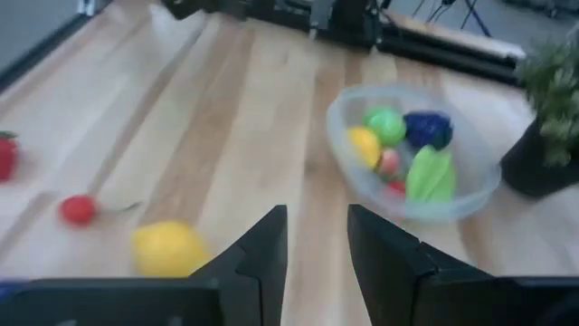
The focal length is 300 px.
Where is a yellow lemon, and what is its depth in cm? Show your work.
Location: (169, 248)
Opposite edges: (133, 249), (206, 249)
Apparent size = 206 - 133 = 73 px
Physical size ≈ 5.1 cm
Distance from the camera = focal length * physical size / apparent size = 300 * 5.1 / 73 = 21.0 cm
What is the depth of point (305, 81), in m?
0.41
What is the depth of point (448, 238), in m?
0.30
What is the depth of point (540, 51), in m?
0.30
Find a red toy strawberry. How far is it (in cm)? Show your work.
Location: (9, 145)
Opposite edges: (9, 132), (9, 178)
Apparent size = 178 - 132 = 46 px
Physical size ≈ 3.9 cm
Distance from the camera = focal length * physical size / apparent size = 300 * 3.9 / 46 = 25.4 cm
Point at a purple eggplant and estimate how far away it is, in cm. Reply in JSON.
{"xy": [429, 126], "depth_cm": 33.2}
